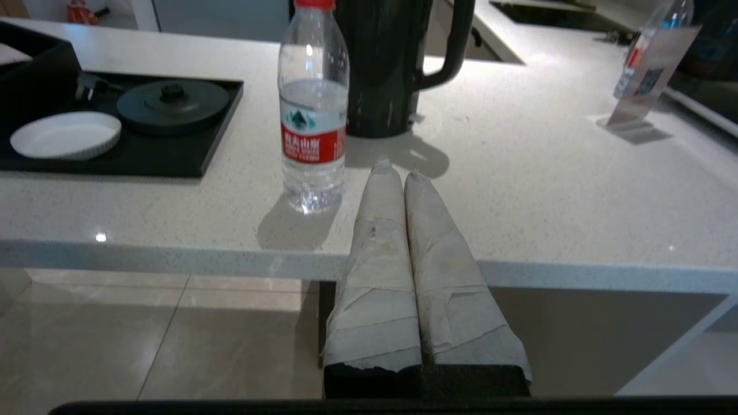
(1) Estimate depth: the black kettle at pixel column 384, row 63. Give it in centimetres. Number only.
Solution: 43.8
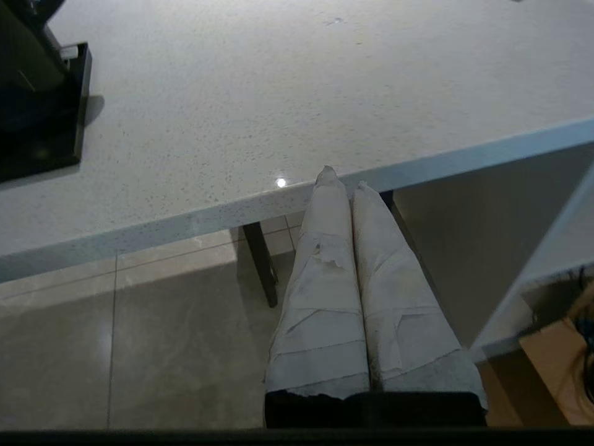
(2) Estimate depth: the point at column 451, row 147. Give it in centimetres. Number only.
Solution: 39.8
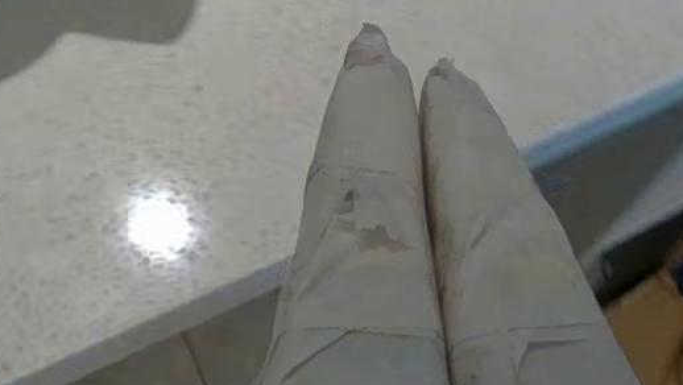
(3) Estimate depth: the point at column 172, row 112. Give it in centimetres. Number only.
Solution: 40.7
